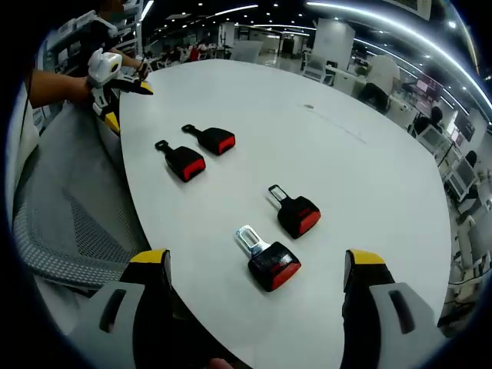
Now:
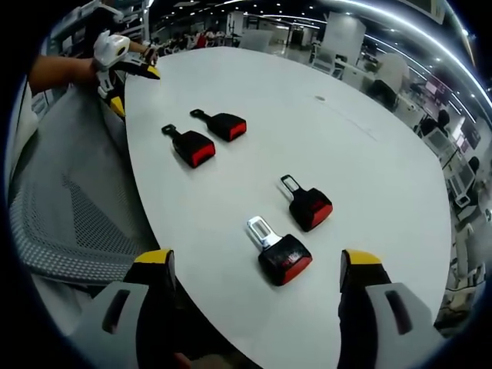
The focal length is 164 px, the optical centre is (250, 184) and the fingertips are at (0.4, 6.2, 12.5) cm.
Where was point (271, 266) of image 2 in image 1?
[260, 273]
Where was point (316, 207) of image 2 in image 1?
[302, 214]
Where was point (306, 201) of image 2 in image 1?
[293, 209]
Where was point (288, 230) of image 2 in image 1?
[276, 237]
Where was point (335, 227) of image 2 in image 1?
[324, 232]
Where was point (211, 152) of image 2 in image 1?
[201, 166]
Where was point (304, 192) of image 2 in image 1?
[292, 200]
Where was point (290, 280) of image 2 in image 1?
[279, 285]
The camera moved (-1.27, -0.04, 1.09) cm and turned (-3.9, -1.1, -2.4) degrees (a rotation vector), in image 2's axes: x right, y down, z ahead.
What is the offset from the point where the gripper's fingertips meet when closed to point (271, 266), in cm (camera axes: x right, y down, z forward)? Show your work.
In image 1: (260, 273)
Lens distortion: too large to triangulate
Estimated depth ≈ 16.4 cm
Right of the camera ≈ 2.4 cm
Down from the camera ≈ 9.1 cm
From the fingertips = (right, down, depth) - fingertips = (2.4, 9.1, 16.4) - (0.4, 6.2, 12.5) = (2.0, 2.9, 3.9) cm
Is that point where the fingertips would close? no
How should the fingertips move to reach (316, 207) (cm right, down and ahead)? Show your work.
In image 1: (302, 214)
Lens distortion: too large to triangulate
Estimated depth ≈ 20.9 cm
Right of the camera ≈ 9.0 cm
Down from the camera ≈ 3.0 cm
From the fingertips = (right, down, depth) - fingertips = (9.0, 3.0, 20.9) - (0.4, 6.2, 12.5) = (8.6, -3.2, 8.4) cm
Is that point where the fingertips would close? no
